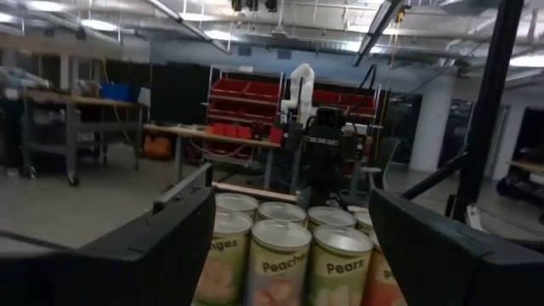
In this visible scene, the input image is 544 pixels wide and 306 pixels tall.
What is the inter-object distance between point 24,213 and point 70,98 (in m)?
1.34

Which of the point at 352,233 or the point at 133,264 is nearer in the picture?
the point at 133,264

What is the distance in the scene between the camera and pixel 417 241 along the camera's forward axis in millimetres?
79

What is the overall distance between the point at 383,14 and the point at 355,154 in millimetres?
3549

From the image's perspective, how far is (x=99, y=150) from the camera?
15.552 feet

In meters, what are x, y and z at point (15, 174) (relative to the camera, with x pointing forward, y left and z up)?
(3.662, 3.470, -0.256)

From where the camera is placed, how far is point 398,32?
4093 mm

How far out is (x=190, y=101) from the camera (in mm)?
4292

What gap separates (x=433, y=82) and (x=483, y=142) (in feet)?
16.52

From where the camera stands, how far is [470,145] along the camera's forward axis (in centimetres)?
66.1

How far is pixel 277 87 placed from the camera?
4.01 meters

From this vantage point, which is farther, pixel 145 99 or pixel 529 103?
pixel 529 103

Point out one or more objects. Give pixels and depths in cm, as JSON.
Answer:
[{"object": "cans", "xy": [280, 259], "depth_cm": 28.9}]

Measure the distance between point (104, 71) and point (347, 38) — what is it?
412.1 centimetres

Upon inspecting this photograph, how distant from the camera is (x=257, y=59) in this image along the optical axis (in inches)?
209.14

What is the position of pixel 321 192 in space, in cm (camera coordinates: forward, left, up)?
(75.7, -13.2, -10.1)

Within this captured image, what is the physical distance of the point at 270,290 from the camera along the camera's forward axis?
11.72 inches

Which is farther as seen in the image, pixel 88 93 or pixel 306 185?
pixel 88 93
